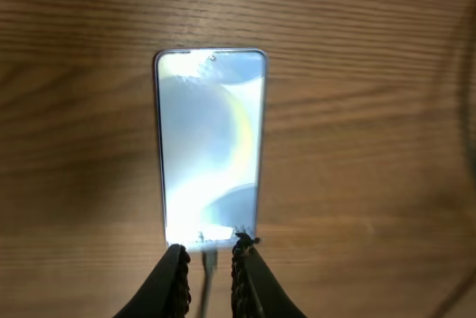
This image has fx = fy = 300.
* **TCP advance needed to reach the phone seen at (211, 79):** 13 cm
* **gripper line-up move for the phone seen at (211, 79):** 1 cm right; 3 cm up
